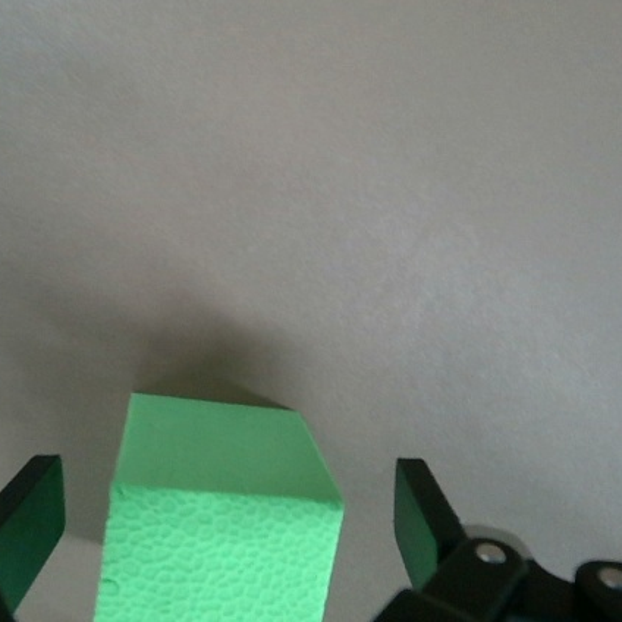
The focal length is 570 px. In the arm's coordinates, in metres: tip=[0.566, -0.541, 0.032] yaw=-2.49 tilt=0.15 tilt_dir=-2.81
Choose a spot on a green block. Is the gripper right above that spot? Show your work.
Green block: at (222, 506)
Going straight down, the gripper lands at: (228, 491)
Gap right in the picture ~ -0.003 m
Gap up in the picture ~ 0.010 m (as if seen from straight overhead; perspective puts the point's pixel below the landing spot)
Picture right, in the arm's axes = (cos(yaw), sin(yaw)) = (cos(-2.49), sin(-2.49)) = (-0.795, -0.606)
Picture up, in the arm's axes = (-sin(yaw), cos(yaw)) = (0.606, -0.795)
Move = gap right * picture right + gap up * picture up = -0.003 * (-0.795, -0.606) + 0.010 * (0.606, -0.795) = (0.008, -0.006) m
Goal = tip + move = (0.566, -0.541) + (0.008, -0.006) = (0.574, -0.547) m
Distance to move = sqrt(0.008**2 + (-0.006)**2) = 0.010 m
Lined up (within 0.02 m)? 0.010 < 0.02, so yes
